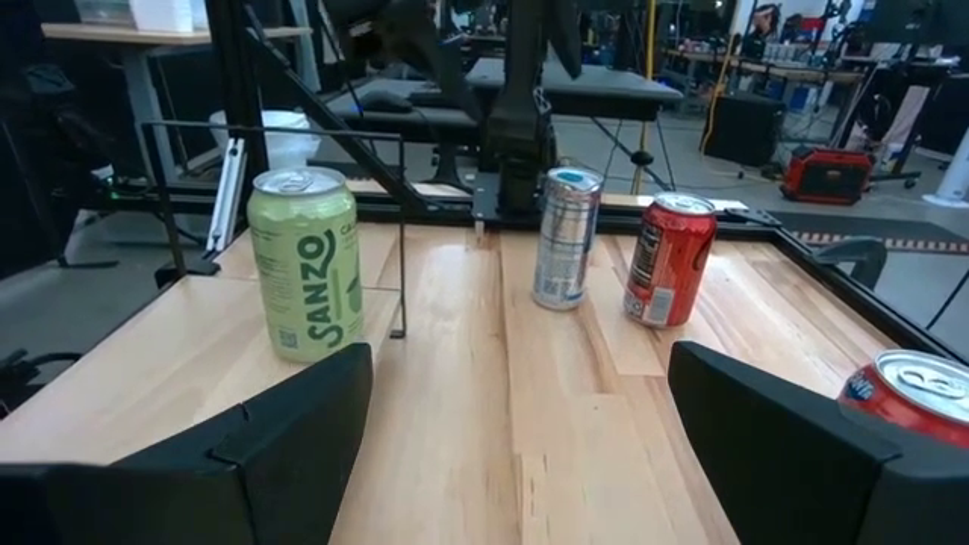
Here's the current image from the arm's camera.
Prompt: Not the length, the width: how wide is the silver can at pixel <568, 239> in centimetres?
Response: around 5.1 centimeters

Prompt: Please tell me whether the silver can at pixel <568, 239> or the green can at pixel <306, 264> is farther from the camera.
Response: the silver can

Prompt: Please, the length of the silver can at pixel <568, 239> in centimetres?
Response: around 14.3 centimeters

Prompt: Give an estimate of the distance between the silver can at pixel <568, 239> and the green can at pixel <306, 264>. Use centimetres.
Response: around 25.5 centimeters

